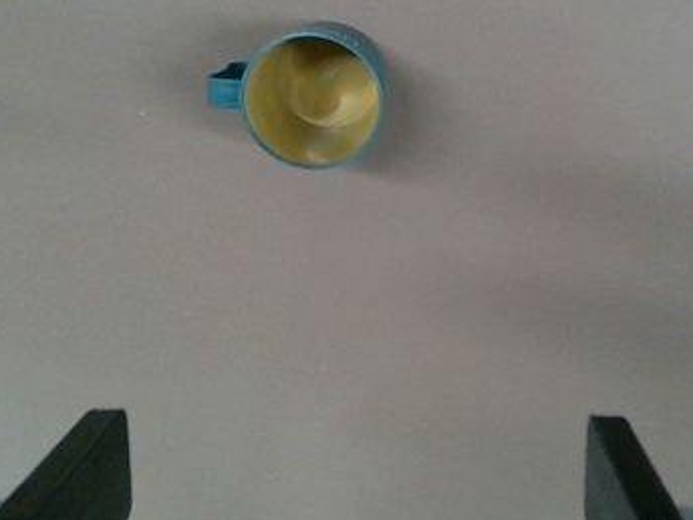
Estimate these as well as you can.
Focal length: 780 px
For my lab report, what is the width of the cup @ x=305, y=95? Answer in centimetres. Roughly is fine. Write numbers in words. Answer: Nine centimetres
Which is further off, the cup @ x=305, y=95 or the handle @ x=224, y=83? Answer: The cup
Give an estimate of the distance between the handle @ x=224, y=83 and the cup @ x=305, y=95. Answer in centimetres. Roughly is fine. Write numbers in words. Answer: Nine centimetres
